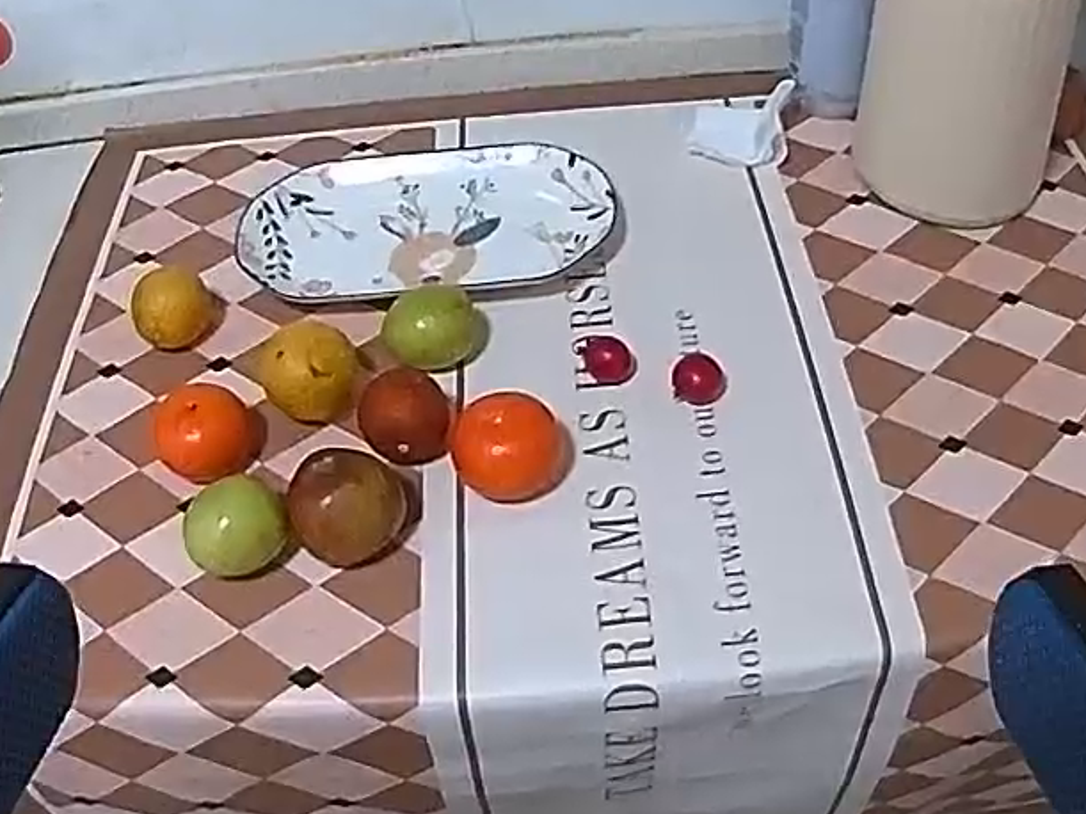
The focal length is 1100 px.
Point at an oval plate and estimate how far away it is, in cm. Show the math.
Position in the image: (505, 210)
Opposite edges: (237, 238), (615, 207)
Apparent size = sqrt((615 - 237)**2 + (238 - 207)**2) = 379 px
Real size ~ 28.0 cm
Depth = focal length * real size / apparent size = 1100 * 28.0 / 379 = 81.3 cm
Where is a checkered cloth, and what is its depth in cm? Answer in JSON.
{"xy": [1038, 402], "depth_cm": 64.9}
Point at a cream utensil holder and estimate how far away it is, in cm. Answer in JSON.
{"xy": [969, 57], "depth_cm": 68.9}
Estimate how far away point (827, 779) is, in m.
0.612
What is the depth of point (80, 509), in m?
0.640
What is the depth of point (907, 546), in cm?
58.2
